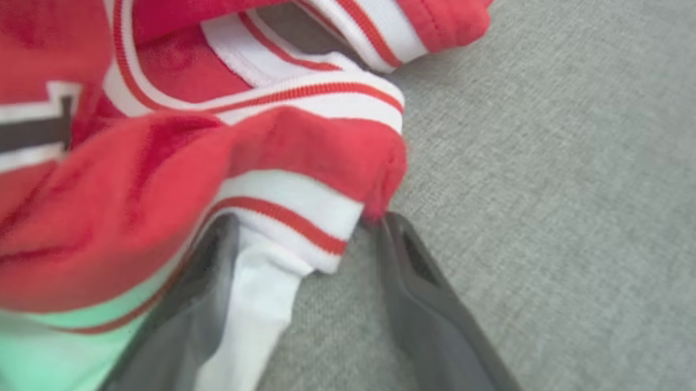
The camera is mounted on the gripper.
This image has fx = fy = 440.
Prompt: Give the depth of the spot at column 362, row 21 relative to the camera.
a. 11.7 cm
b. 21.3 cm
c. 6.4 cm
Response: a

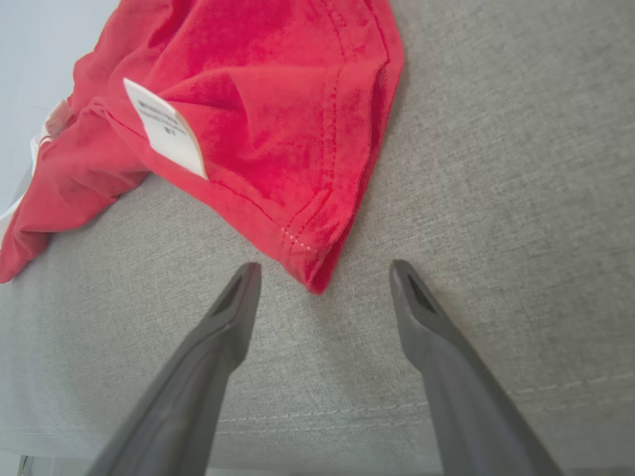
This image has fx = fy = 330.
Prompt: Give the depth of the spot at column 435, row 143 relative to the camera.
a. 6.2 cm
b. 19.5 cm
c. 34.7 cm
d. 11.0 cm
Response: d

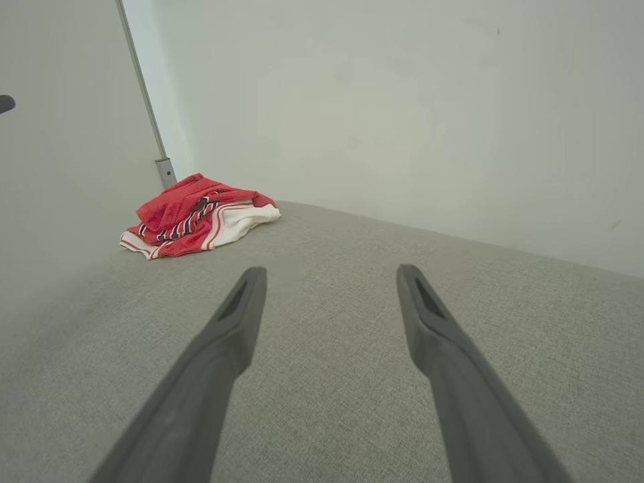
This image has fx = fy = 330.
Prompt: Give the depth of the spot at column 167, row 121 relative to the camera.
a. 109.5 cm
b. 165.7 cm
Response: a

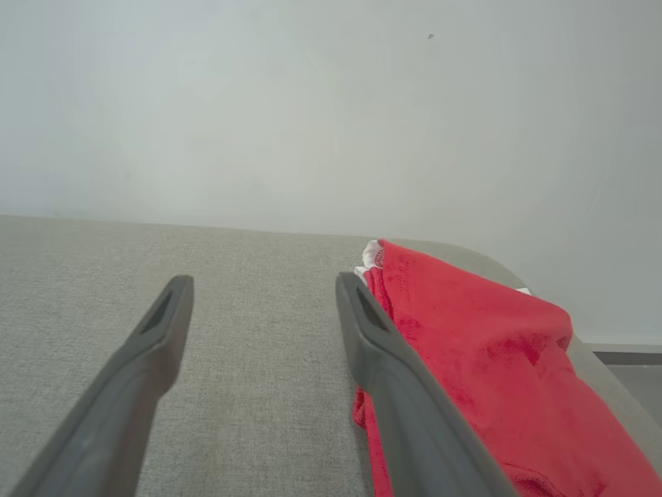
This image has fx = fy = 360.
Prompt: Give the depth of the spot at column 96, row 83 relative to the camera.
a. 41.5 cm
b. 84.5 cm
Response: a

